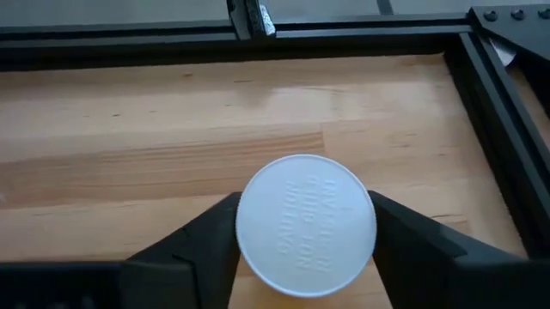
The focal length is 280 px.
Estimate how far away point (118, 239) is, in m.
0.149
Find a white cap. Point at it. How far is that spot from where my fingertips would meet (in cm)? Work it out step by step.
Where the fingertips would meet: pixel (307, 202), depth: about 10.9 cm
White cap: pixel (306, 218), depth: about 8.9 cm
Forward = object depth - fingertip depth = 8.9 - 10.9 = -2.0 cm
Right of the fingertips: about -0.2 cm
Down from the fingertips: about 0.2 cm
Straight-line distance = sqrt(forward^2 + right^2 + down^2) = sqrt((-2.0)^2 + (-0.2)^2 + 0.2^2) = 2.0 cm
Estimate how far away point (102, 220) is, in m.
0.153
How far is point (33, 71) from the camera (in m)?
0.193
